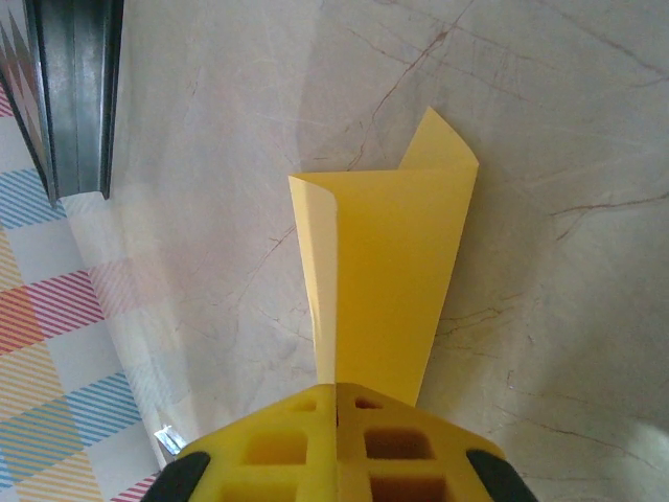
**Question:** Compute the depth of the paper @ (387, 271) in camera coordinates. Report lengths in inches. A rough figure will do.
**Answer:** 4

**Question:** What's the depth of the metal frame rail @ (73, 94) in this frame, in inches? A rough figure will do.
**Answer:** 10

**Question:** Between the spot at pixel (628, 151) and the spot at pixel (214, 322), how much farther out is the latter, in inches? A rough figure will do.
**Answer:** 7

**Question:** Does the gap between the lens and the spot at pixel (65, 75) exceed 20 inches? True or false?
**Answer:** false

**Question:** What's the camera's distance to the spot at pixel (606, 168), in inches? A rough figure will do.
**Answer:** 3

**Question:** What's the range from the camera to the spot at pixel (601, 352), in inches? A rough figure will do.
**Answer:** 3

